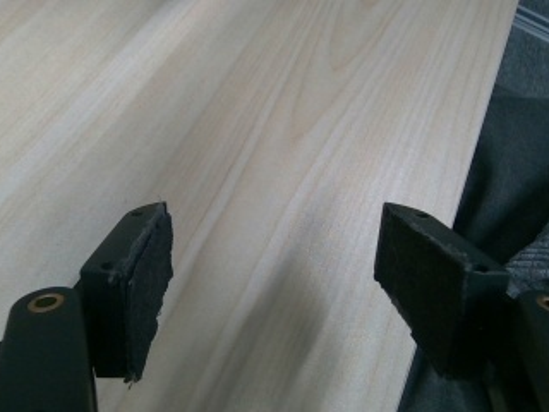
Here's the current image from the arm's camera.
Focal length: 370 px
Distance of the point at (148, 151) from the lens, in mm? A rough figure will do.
136
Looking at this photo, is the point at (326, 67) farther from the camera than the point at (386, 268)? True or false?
true
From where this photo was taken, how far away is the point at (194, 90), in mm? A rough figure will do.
149
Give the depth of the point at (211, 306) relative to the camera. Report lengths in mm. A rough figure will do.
123
